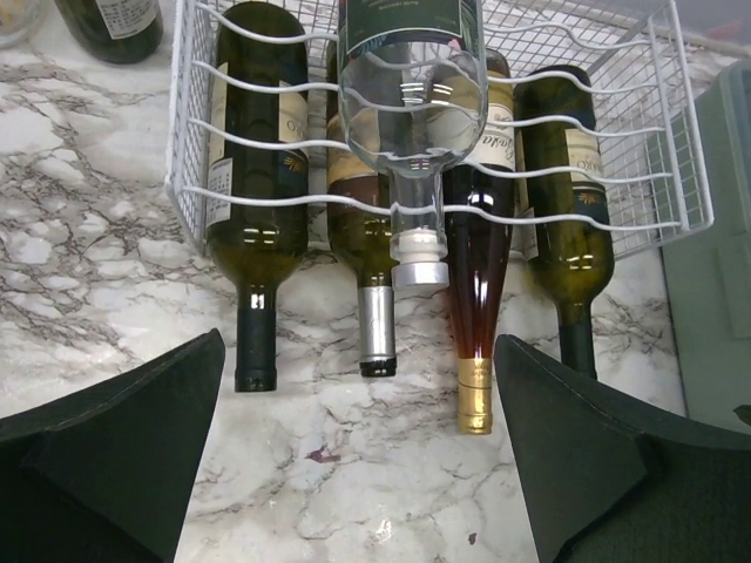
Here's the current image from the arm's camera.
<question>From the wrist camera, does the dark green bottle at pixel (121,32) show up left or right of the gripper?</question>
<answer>Left.</answer>
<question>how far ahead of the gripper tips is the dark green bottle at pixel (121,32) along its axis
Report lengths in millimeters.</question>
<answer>298 mm.</answer>
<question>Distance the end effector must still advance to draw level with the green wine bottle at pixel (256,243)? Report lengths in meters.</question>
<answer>0.147 m.</answer>
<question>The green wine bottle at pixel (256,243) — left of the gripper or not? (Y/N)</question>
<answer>Y.</answer>
